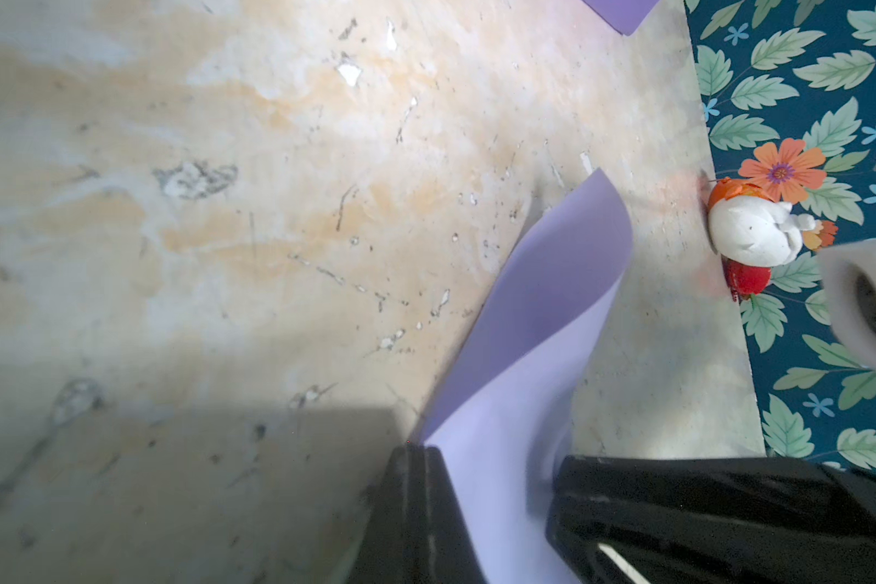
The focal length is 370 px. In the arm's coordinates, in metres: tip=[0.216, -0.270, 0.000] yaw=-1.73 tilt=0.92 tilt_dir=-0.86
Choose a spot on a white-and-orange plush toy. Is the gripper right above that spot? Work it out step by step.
White-and-orange plush toy: at (750, 227)
Spot straight below the gripper: (419, 464)
Error right in the picture ≈ 0.406 m
Error up in the picture ≈ 0.123 m
Picture right, in the arm's axes = (cos(yaw), sin(yaw)) = (cos(-1.73), sin(-1.73)) = (-0.159, -0.987)
Picture up, in the arm's axes = (-sin(yaw), cos(yaw)) = (0.987, -0.159)
Move = error right × picture right + error up × picture up = 0.406 × (-0.159, -0.987) + 0.123 × (0.987, -0.159) = (0.057, -0.420) m
Goal = tip + move = (0.216, -0.270) + (0.057, -0.420) = (0.273, -0.690) m
Length of the move = √(0.057² + (-0.420)²) = 0.424 m
Lined up (within 0.02 m)? 0.424 ≥ 0.02, so no
